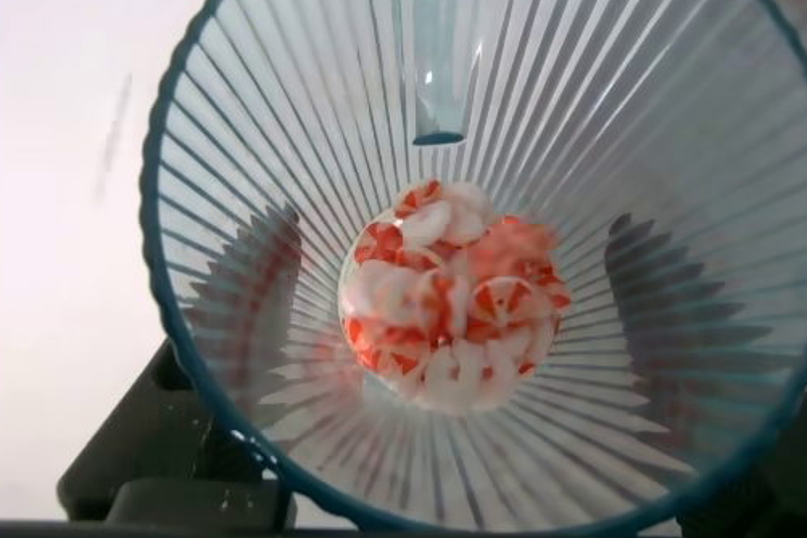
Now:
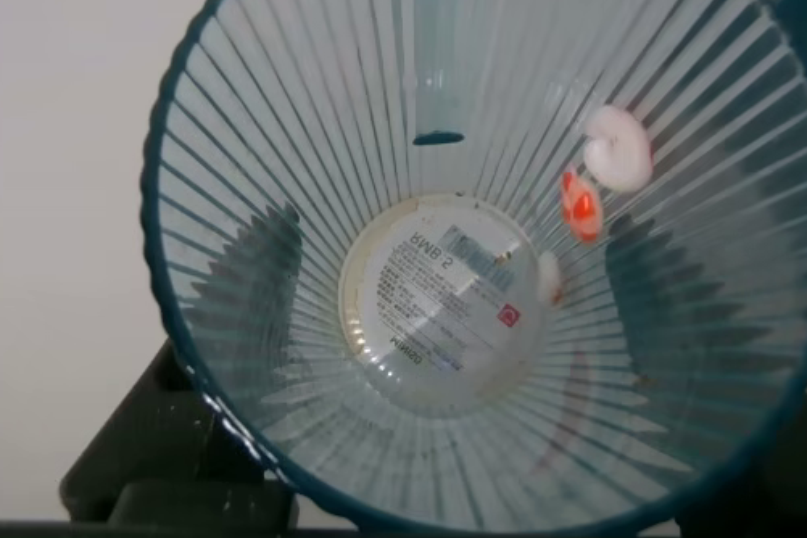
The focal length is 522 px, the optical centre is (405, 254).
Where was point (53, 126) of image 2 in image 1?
out of view
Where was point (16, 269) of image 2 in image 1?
out of view
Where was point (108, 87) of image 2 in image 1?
out of view
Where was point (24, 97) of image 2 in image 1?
out of view
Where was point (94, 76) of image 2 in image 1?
out of view
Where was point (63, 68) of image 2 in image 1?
out of view
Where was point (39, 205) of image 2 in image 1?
out of view
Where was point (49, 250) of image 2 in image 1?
out of view
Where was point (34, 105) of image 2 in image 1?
out of view
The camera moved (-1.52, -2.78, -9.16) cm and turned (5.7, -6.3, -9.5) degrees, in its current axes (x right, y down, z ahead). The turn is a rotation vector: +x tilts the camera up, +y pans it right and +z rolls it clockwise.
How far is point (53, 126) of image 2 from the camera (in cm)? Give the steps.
In image 1: out of view, so can't triangulate
Depth ≈ 33.4 cm
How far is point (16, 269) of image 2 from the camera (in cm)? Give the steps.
In image 1: out of view, so can't triangulate
Depth ≈ 33.5 cm
